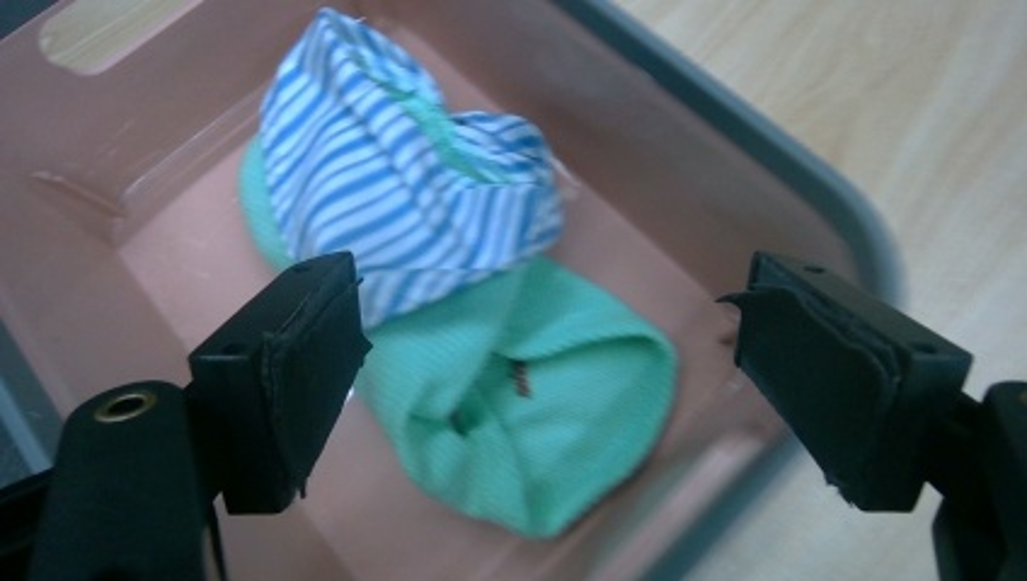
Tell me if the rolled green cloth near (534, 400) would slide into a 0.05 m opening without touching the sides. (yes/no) no
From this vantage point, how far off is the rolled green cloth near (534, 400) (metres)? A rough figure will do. ~0.20 m
